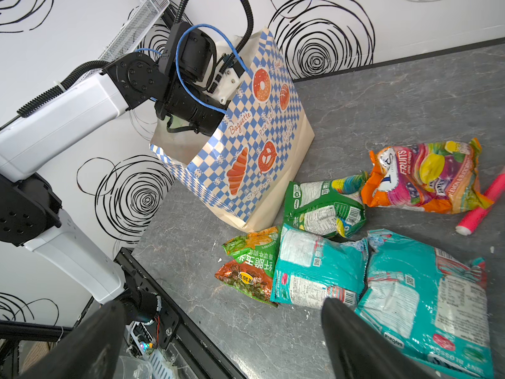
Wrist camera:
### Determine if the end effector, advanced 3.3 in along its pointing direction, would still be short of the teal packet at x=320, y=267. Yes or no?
Yes

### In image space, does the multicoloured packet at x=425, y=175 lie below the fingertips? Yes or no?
No

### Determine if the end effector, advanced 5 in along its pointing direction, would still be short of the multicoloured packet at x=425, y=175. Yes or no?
Yes

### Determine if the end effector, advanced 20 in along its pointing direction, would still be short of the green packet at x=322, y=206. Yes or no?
No

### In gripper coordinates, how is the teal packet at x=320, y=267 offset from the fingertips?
6.0 in right, 6.3 in down and 6.9 in forward

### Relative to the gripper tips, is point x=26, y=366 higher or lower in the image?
Lower

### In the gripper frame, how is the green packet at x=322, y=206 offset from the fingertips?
7.2 in right, 4.3 in down and 10.3 in forward

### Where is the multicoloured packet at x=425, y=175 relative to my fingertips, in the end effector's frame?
12.4 in right, 1.7 in down and 9.1 in forward

